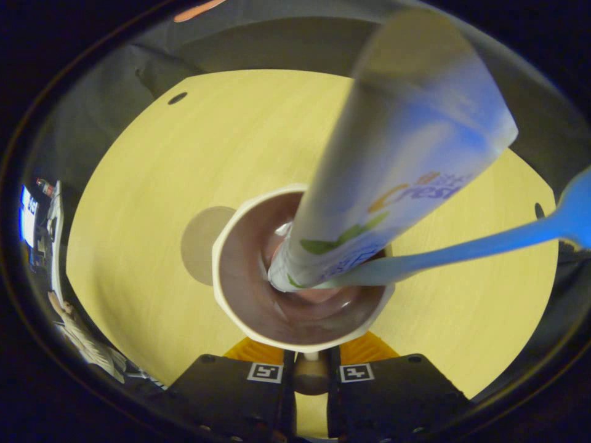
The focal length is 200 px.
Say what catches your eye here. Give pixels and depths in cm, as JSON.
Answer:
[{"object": "desk", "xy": [164, 154], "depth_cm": 26.0}, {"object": "coaster", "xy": [198, 243], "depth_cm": 20.9}, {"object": "cup", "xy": [239, 295], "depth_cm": 8.9}]

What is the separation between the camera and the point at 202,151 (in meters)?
0.247

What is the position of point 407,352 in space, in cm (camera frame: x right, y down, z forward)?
(11.9, 16.5, 14.5)

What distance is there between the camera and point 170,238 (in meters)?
0.215

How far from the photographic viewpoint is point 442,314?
5.97 inches

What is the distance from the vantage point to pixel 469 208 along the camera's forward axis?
0.594ft

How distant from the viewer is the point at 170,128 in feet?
0.925

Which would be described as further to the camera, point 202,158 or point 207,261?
point 202,158

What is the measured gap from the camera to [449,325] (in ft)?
0.474

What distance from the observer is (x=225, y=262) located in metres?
0.086

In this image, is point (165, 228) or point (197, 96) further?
point (197, 96)

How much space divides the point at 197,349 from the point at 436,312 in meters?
0.289

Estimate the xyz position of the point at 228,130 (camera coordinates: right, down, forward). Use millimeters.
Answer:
(-103, -154, 254)

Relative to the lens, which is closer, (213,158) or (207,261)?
(207,261)

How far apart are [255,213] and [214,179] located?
17.2 cm

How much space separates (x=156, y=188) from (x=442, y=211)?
0.390m

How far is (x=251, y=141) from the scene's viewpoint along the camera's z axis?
240 mm

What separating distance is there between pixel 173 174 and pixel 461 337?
466mm
